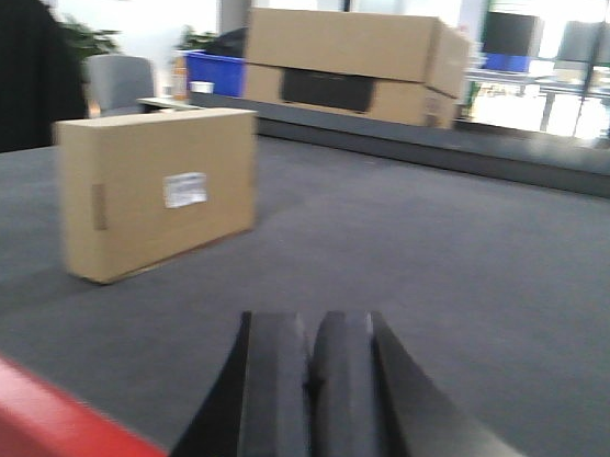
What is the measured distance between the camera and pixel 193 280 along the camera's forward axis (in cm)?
54.4

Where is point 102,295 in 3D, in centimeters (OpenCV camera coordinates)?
(-18.4, 6.1, 50.0)

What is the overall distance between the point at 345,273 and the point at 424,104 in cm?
65.5

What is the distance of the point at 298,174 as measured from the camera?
962 mm

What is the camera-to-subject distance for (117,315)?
47.0 cm

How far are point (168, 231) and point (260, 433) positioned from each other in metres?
0.50

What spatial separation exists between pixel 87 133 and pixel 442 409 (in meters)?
0.44

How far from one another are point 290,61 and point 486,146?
1.503 ft

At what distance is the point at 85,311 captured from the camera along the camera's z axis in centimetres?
47.1

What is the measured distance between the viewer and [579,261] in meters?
0.67

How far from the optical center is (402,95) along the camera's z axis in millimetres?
1083

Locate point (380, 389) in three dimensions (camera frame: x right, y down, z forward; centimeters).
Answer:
(1.3, 2.7, 9.3)

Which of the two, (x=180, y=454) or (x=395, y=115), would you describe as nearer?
(x=180, y=454)

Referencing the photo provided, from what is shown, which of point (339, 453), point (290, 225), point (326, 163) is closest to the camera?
point (339, 453)

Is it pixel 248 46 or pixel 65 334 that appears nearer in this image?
pixel 65 334

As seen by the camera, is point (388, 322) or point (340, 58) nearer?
point (388, 322)

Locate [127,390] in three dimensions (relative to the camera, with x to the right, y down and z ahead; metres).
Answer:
(-0.118, 0.108, 0.369)

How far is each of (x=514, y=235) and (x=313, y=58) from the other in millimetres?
610

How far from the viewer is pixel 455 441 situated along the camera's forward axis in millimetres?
76

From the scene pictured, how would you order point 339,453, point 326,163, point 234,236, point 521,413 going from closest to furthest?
1. point 339,453
2. point 521,413
3. point 234,236
4. point 326,163

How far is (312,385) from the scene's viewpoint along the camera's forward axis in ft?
0.33

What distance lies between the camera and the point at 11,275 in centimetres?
52.0

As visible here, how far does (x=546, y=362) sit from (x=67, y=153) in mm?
434
